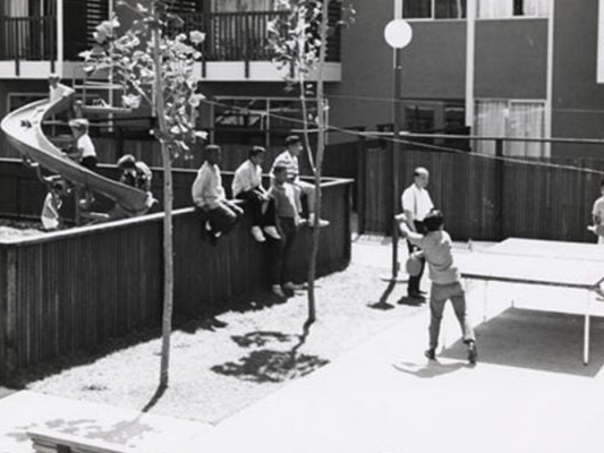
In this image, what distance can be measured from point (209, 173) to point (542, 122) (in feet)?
37.9

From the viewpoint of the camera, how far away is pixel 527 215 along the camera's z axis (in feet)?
68.9

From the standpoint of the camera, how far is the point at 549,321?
14914 mm

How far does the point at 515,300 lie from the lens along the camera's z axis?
1598 cm

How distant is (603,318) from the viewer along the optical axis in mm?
15127

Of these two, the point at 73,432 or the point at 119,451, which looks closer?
the point at 119,451

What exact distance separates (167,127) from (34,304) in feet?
7.63

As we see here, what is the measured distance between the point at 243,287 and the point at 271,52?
455 inches

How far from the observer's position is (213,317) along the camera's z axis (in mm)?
14581

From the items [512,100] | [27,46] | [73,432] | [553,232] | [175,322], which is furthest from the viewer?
[27,46]

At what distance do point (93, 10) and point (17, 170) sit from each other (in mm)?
8342

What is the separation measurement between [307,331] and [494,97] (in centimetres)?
1221

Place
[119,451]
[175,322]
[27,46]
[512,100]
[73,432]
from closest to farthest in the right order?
[119,451]
[73,432]
[175,322]
[512,100]
[27,46]

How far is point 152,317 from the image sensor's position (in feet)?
44.9

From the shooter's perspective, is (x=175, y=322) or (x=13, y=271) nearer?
(x=13, y=271)

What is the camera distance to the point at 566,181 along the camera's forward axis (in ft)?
67.7

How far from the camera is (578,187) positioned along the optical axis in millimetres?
20513

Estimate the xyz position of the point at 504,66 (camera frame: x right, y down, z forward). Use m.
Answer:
(4.48, -3.54, 24.74)

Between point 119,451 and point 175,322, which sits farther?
point 175,322

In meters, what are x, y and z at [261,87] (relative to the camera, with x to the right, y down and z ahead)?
(-1.03, -3.51, 28.26)

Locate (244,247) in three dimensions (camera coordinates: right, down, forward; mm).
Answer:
(-816, 296, 15788)

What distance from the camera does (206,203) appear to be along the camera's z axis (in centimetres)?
1478

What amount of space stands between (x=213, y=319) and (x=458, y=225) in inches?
327
